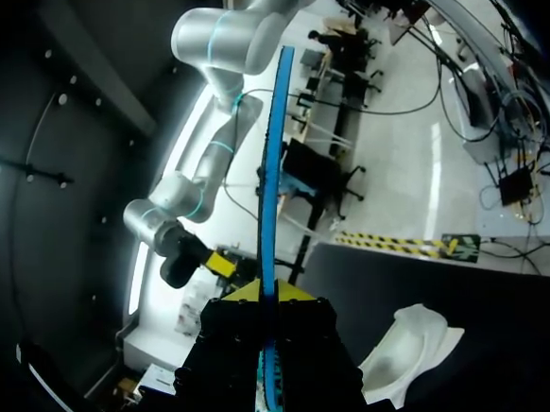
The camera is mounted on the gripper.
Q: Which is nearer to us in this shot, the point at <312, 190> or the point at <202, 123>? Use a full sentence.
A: Between the point at <312, 190> and the point at <202, 123>, the lens is nearest to the point at <312, 190>.
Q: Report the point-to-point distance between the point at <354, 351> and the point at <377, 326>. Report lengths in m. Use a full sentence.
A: distance from the point at <354, 351> to the point at <377, 326> is roughly 0.09 m
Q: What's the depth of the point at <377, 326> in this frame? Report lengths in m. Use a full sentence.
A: From the viewpoint of this photo, the point at <377, 326> is 0.32 m away.
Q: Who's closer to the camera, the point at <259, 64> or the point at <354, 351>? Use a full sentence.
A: Comparing the point at <259, 64> and the point at <354, 351>, the smaller distance from the camera belongs to the point at <259, 64>.
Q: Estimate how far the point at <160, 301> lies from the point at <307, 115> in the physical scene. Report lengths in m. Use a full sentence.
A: The vector from the point at <307, 115> to the point at <160, 301> has a length of 4.05 m.
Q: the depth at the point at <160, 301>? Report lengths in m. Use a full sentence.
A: The point at <160, 301> is at a depth of 2.83 m.
